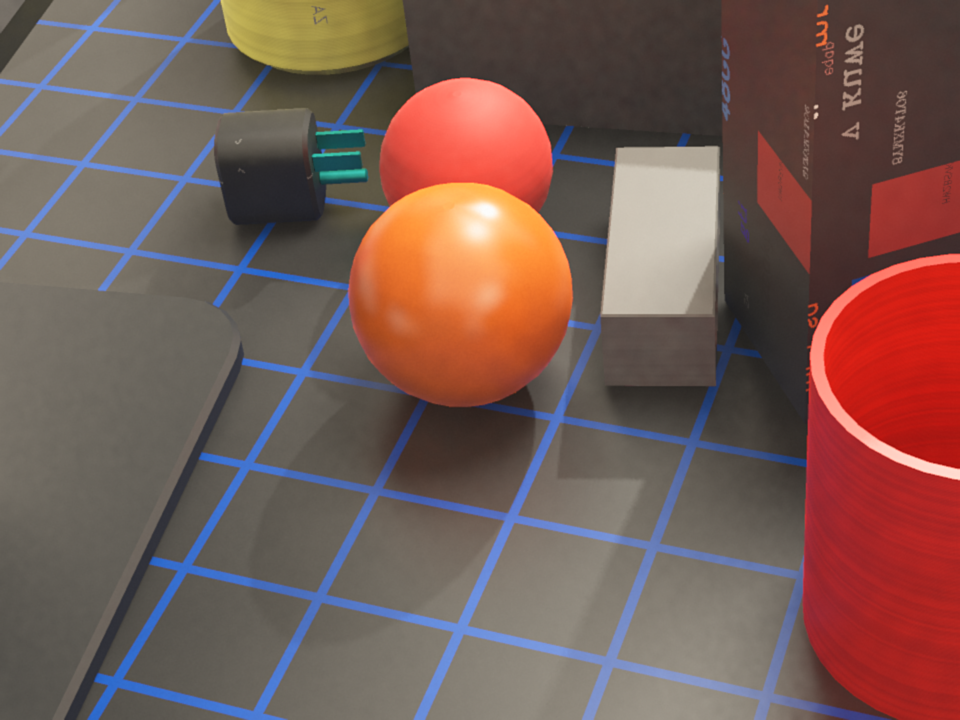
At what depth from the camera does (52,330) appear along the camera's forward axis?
60.0 cm

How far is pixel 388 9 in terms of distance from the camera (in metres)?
0.696

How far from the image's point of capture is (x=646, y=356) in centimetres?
56.0

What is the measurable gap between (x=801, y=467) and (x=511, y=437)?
8.6cm

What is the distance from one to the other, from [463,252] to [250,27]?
21.8 centimetres

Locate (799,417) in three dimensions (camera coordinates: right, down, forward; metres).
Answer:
(0.095, 0.017, 0.553)

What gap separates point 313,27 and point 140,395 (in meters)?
0.184

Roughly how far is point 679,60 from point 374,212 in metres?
0.117

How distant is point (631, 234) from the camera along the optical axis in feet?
1.894

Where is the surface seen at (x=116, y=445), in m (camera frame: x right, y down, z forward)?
(-0.108, 0.026, 0.557)

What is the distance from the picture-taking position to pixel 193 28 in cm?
74.7

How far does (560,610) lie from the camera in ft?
1.664

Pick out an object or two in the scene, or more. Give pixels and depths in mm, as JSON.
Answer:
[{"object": "plug", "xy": [281, 165], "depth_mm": 623}, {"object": "ball", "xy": [467, 143], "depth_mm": 585}]

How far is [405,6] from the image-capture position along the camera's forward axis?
0.655 meters

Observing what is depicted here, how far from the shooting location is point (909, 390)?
488 millimetres

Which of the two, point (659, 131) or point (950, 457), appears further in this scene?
point (659, 131)

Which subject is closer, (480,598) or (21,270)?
(480,598)

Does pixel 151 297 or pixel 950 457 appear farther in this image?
pixel 151 297
